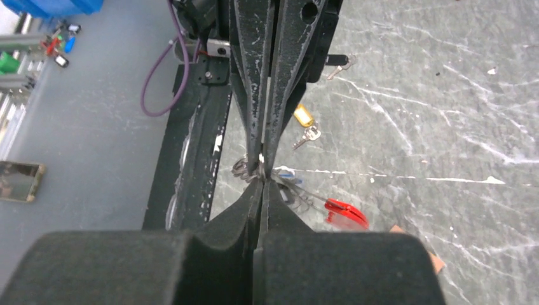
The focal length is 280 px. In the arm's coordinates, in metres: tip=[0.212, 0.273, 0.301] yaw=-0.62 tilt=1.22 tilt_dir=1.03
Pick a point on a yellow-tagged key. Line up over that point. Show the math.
Yellow-tagged key: at (302, 114)
Spot straight below the gripper: (311, 227)
Error right in the image ≈ -0.008 m
Error up in the image ≈ 0.186 m
Image right, in the arm's axes = (cos(yaw), sin(yaw)) = (cos(-0.62), sin(-0.62)) = (0.814, -0.581)
Image up, in the arm's axes = (-sin(yaw), cos(yaw)) = (0.581, 0.814)
Move = error right × image right + error up × image up = -0.008 × (0.814, -0.581) + 0.186 × (0.581, 0.814) = (0.102, 0.156) m
Goal = tip + move = (0.212, 0.273) + (0.102, 0.156) = (0.314, 0.429) m
Distance to move = √(0.102² + 0.156²) = 0.186 m
Lined up before the move (within 0.02 m)? 0.186 ≥ 0.02, so no
